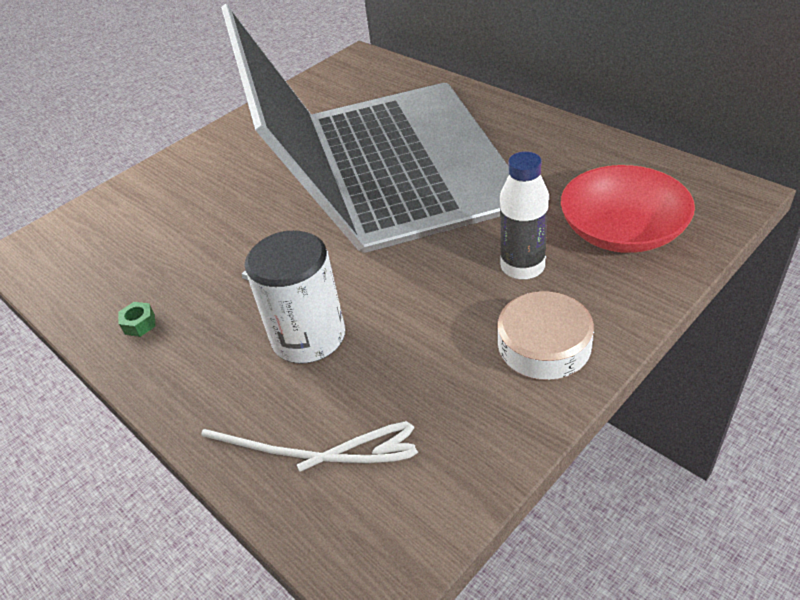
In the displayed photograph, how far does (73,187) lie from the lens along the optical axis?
2131mm

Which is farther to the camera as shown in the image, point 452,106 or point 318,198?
point 452,106

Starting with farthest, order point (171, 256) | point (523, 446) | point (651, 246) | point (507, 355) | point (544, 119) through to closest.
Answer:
point (544, 119) > point (171, 256) > point (651, 246) > point (507, 355) > point (523, 446)

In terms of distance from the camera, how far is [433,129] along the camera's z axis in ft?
3.079

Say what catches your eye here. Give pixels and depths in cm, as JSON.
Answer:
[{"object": "nut", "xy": [137, 319], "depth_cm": 73.4}]

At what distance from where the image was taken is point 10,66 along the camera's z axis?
2.780 m

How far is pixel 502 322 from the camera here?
65.5 cm

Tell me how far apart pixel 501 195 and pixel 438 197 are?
0.150m

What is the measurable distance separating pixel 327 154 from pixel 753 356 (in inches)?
26.16

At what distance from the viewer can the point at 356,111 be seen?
0.989m

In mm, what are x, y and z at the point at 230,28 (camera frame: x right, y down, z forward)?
(-193, -309, 820)

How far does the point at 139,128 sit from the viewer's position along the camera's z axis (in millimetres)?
2338

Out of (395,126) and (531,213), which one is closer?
(531,213)

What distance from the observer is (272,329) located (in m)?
0.664

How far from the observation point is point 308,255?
633mm

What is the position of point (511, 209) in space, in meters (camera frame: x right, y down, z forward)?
(0.106, -0.086, 0.685)

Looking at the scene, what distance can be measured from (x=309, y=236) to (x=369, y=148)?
0.998ft

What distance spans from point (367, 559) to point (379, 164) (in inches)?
19.82
